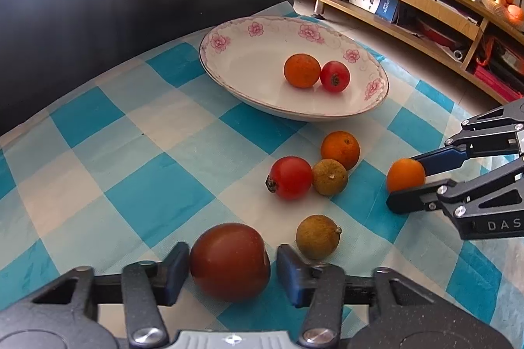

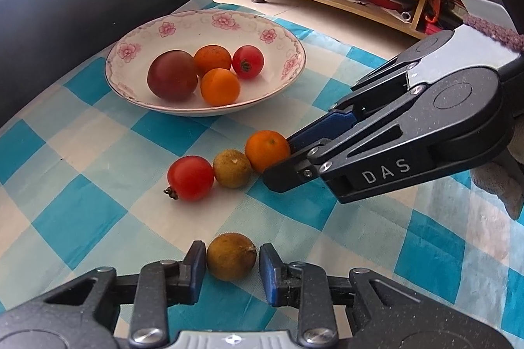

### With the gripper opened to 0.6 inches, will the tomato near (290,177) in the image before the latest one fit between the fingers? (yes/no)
no

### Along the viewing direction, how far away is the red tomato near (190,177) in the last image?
Its depth is about 7.0 inches.

